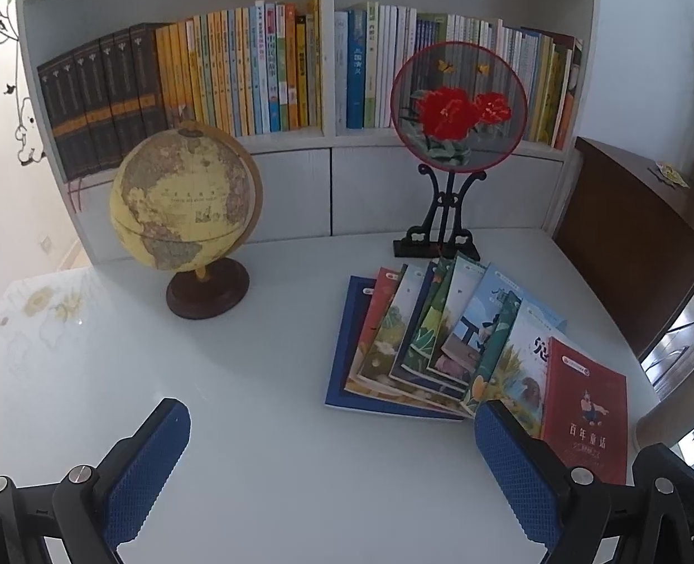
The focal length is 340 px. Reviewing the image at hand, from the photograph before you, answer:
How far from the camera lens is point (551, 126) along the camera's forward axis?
55.0cm

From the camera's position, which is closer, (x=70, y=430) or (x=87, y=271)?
(x=70, y=430)

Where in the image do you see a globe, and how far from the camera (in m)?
(184,210), 0.327 m

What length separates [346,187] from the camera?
1.822ft

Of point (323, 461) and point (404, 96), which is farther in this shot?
point (404, 96)

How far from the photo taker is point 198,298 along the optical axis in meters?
0.465

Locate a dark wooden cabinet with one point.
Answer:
(640, 232)

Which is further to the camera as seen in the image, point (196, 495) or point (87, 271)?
point (87, 271)

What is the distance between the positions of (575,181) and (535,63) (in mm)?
255

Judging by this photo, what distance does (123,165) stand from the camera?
0.323 m

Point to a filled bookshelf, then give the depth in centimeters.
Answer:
(232, 76), 43.4 centimeters

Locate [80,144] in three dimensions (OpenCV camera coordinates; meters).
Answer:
(-0.433, -0.237, 0.405)

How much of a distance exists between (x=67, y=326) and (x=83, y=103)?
0.369 meters

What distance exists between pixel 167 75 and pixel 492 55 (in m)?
0.468

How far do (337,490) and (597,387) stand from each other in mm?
368

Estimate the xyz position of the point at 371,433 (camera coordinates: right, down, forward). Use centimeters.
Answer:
(2.8, 16.3, 34.3)

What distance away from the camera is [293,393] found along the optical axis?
0.378 m

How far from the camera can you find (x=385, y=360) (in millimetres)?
391

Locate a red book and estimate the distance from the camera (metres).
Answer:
[587, 411], 0.338 metres

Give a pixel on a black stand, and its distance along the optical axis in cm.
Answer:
(444, 201), 51.4 cm

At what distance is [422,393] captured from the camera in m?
0.362

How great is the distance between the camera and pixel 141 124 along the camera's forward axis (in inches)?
16.55

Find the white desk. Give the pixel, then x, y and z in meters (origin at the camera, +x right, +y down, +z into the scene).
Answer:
(276, 489), at (-0.068, 0.205, 0.290)
